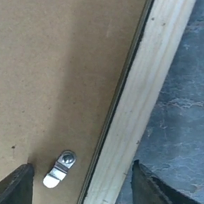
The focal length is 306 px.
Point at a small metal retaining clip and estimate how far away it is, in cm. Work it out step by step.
Position in the image: (59, 169)
Opposite edges: (47, 187), (72, 151)
Apparent span = sqrt((72 - 47)^2 + (187 - 151)^2) = 44 px
Actual span: about 2.3 cm
Distance from the camera = focal length * actual span / apparent span = 306 * 2.3 / 44 = 16.0 cm
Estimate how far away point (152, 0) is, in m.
0.117
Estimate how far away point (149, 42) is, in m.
0.118
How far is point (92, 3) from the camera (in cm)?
12.4
